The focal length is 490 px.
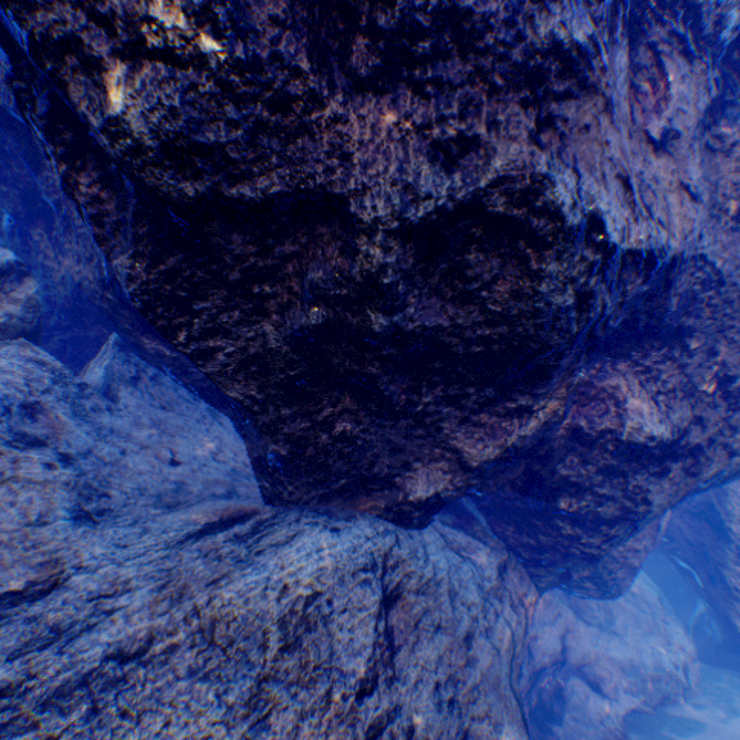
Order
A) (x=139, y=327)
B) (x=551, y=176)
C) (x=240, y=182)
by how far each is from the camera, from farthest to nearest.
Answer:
(x=139, y=327), (x=551, y=176), (x=240, y=182)

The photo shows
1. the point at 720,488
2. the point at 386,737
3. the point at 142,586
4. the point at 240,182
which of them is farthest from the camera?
the point at 720,488

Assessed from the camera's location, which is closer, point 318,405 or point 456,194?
point 456,194

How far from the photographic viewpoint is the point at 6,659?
7.22 ft

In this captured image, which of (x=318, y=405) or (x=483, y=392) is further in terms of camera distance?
(x=483, y=392)

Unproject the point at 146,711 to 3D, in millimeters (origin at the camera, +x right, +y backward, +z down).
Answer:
(-1084, -2309, 1646)

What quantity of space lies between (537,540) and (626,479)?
4.29 ft

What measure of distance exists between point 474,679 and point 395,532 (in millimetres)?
1464

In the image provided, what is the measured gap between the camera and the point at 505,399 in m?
3.45

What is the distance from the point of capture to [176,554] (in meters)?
2.99

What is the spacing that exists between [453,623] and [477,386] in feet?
6.84

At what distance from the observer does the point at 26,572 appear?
2627 millimetres

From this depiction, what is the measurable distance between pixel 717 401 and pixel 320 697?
4.28m

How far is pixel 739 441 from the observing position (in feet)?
15.8

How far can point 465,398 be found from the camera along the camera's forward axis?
3330mm

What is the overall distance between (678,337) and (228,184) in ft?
12.9

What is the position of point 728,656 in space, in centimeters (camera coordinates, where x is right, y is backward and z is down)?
(629, -899, 506)

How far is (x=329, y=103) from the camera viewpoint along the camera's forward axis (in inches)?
82.3

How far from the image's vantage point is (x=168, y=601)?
2.62 m

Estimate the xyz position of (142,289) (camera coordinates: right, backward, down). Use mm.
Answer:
(-1232, -2580, -434)

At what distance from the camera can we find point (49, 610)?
8.10 feet

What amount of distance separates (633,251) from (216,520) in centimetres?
321

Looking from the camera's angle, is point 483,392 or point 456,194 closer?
point 456,194
